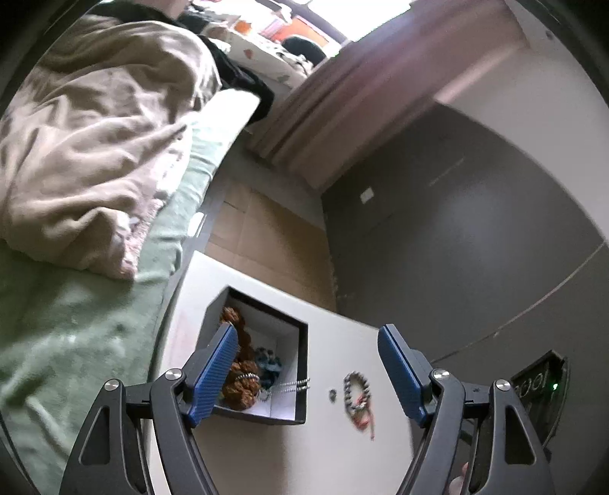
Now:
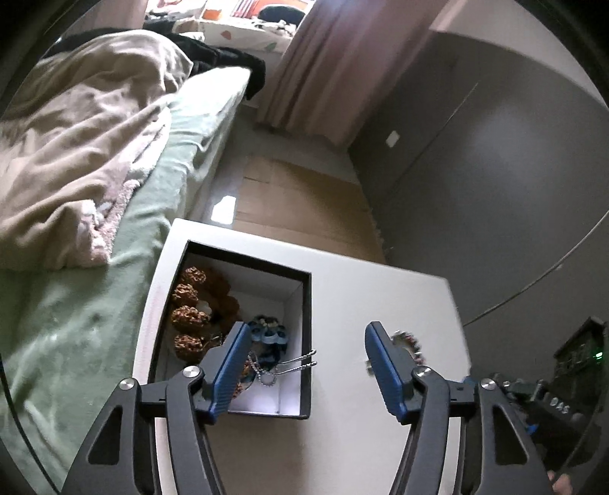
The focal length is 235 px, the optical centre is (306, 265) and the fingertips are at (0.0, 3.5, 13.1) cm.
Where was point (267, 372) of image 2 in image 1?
[265, 391]
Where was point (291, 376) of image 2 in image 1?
[285, 395]
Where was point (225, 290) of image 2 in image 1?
[244, 327]
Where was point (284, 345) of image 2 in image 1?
[278, 372]
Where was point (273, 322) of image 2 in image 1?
[272, 354]
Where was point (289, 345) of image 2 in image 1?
[283, 373]
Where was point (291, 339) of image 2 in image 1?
[285, 369]
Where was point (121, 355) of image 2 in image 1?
[142, 367]
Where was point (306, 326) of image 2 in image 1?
[302, 363]
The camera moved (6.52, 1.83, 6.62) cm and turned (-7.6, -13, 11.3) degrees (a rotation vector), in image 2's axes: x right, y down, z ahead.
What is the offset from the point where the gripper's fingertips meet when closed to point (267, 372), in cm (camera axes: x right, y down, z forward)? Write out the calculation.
Same point in image 1: (265, 391)
Lens distortion: large, but it mostly cancels out here
Corrected for the turn = (265, 391) rotated by (7.6, 13, -11.3) degrees = (340, 353)
Shift in x = 340 - 267 = 73 px
Pixels from centre = 340 - 306 = 34 px
Depth = (focal length * move right - pixels from centre * move ahead) / shift = (235 * 6.52 - 34 * 6.62) / 73 = (1532.2 - 225.08) / 73 = 1307.12 / 73 = 17.9 cm
Right of the camera ≈ -3.3 cm
Down from the camera ≈ 8.9 cm
From the fingertips = (right, down, depth) - fingertips = (-3.3, 8.9, 17.9) - (0.0, 3.5, 13.1) = (-3.3, 5.4, 4.8) cm
Between the fingers? no
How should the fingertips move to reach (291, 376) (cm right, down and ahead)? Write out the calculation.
Same point in image 1: (285, 395)
Lens distortion: large, but it mostly cancels out here
Corrected for the turn = (285, 395) rotated by (7.6, 13, -11.3) degrees = (360, 355)
Shift in x = 360 - 291 = 69 px
Pixels from centre = 360 - 306 = 54 px
Depth = (focal length * move right - pixels from centre * move ahead) / shift = (235 * 6.52 - 54 * 6.62) / 69 = (1532.2 - 357.48) / 69 = 1174.72 / 69 = 17.0 cm
Right of the camera ≈ -1.2 cm
Down from the camera ≈ 8.7 cm
From the fingertips = (right, down, depth) - fingertips = (-1.2, 8.7, 17.0) - (0.0, 3.5, 13.1) = (-1.2, 5.2, 3.9) cm
Between the fingers? no
